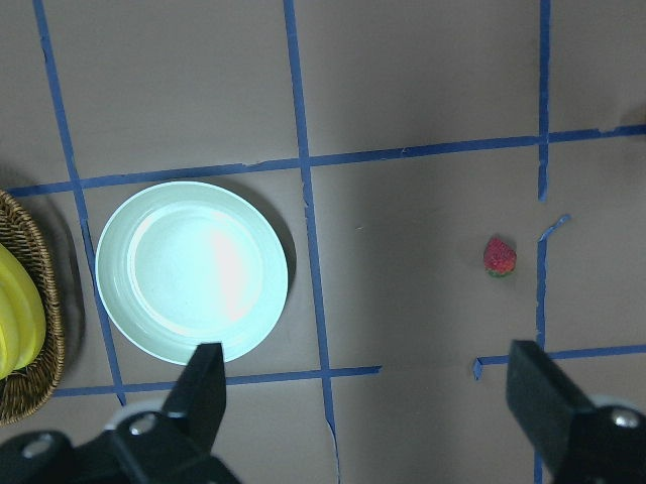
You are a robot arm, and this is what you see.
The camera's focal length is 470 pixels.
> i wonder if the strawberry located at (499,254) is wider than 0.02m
Yes.
